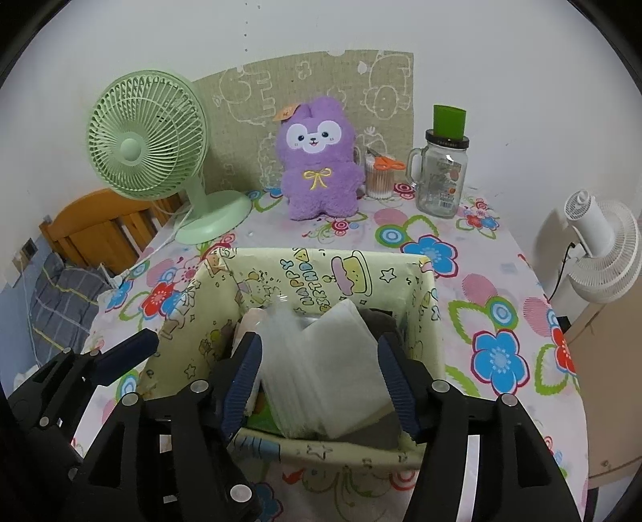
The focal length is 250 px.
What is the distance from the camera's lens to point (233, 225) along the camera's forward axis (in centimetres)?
42.1

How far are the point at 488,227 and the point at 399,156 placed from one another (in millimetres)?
224

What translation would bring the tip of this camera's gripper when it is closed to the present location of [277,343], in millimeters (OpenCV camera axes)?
(-33, 15, 50)

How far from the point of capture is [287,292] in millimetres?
231

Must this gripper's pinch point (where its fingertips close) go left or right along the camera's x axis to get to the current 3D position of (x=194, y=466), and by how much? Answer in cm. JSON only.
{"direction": "left", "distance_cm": 3.3}

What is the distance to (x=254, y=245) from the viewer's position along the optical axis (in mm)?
379

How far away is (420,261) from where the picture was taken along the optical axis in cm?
18.2

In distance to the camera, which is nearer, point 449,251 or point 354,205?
point 449,251

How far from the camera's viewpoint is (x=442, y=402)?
0.065 m

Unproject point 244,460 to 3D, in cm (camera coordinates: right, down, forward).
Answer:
(-6.6, 16.5, 16.7)

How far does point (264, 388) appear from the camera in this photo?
0.168 m

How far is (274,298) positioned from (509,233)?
402mm

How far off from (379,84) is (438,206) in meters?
0.251

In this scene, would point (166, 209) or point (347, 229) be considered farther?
point (166, 209)

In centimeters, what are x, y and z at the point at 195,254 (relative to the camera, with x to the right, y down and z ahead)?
(-21.2, -3.5, 38.5)

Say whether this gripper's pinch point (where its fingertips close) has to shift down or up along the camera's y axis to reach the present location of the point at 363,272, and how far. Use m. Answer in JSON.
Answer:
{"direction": "up", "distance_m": 0.039}

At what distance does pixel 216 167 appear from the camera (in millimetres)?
486

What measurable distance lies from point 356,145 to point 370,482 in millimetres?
515

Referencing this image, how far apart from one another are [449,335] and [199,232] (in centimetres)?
41.8

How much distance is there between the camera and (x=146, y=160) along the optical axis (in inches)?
9.85

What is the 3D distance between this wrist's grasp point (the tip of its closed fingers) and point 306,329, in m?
0.057

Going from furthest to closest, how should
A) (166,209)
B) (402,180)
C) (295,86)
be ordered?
(166,209) → (402,180) → (295,86)

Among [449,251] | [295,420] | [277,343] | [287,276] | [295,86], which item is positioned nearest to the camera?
[295,420]

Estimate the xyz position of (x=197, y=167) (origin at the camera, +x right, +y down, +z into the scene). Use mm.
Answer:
(-179, -158, 308)

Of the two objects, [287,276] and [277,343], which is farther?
[287,276]

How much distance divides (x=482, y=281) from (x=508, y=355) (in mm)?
109

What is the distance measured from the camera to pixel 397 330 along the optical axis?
0.191 meters
